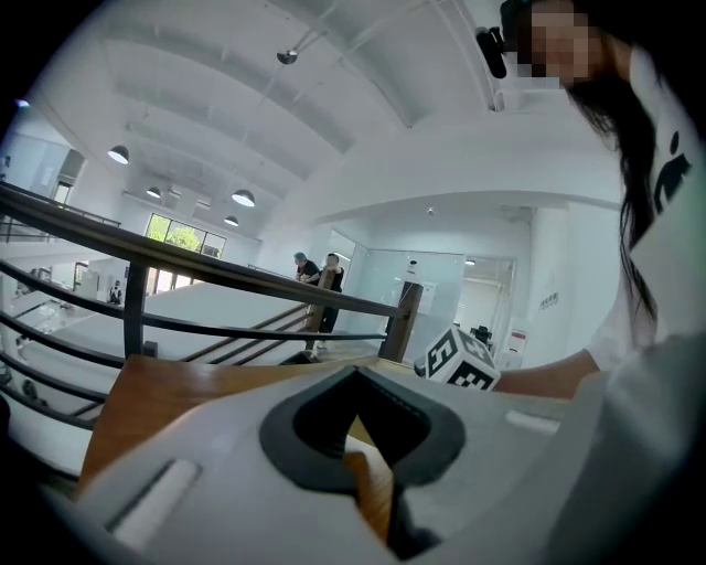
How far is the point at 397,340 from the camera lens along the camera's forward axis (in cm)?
135.8

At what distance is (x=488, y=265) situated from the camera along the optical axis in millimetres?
3381

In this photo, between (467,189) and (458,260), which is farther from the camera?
(458,260)

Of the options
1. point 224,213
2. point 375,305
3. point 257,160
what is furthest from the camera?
point 224,213

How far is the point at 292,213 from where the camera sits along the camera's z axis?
3.372m

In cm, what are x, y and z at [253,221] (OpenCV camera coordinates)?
(-327.7, -206.8, 477.0)

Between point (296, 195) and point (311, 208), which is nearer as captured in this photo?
point (311, 208)

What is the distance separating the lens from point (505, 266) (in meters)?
2.968

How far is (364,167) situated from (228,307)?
2.504m

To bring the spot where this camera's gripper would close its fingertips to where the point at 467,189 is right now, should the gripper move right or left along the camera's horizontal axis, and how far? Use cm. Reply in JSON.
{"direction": "right", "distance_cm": 92.3}

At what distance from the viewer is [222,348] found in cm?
156.1

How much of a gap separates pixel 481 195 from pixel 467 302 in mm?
4194

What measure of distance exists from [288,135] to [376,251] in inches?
116.93

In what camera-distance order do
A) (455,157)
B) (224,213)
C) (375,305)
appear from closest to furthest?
(375,305) < (455,157) < (224,213)

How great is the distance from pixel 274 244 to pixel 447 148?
166.92 inches

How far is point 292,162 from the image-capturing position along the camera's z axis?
2.940m

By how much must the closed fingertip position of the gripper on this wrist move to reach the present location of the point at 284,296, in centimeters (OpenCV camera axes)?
(-26.4, -1.1, 47.4)

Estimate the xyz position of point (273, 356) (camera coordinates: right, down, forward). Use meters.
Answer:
(-1.094, 0.980, 2.030)

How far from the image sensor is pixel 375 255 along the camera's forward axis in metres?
3.859

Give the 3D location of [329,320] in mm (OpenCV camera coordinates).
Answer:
(-383, 560, 2546)

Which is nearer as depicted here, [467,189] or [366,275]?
[467,189]

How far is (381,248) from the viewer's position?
12.205 feet

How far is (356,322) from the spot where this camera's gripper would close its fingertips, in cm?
356.9

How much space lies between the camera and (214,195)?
3.666 metres

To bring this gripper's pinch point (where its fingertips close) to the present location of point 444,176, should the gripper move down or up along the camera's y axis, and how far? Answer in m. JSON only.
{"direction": "up", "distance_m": 1.051}

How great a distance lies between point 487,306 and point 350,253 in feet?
13.387

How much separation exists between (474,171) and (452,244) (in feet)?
6.031
